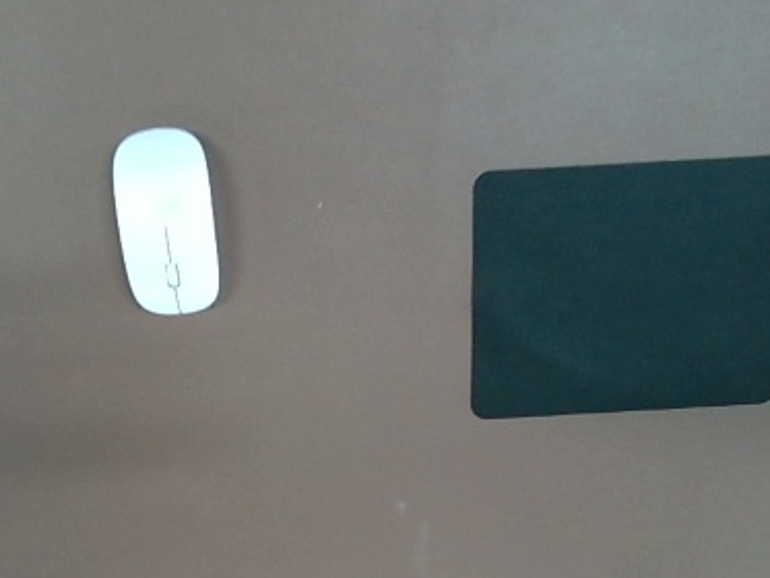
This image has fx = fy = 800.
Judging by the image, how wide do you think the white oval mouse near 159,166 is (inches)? From the image, the width of the white oval mouse near 159,166 is estimated at 2.3 in.
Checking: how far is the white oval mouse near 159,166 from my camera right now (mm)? The depth of the white oval mouse near 159,166 is 483 mm.
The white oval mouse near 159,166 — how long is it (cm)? The true length of the white oval mouse near 159,166, not its pixel size, is 11.4 cm.
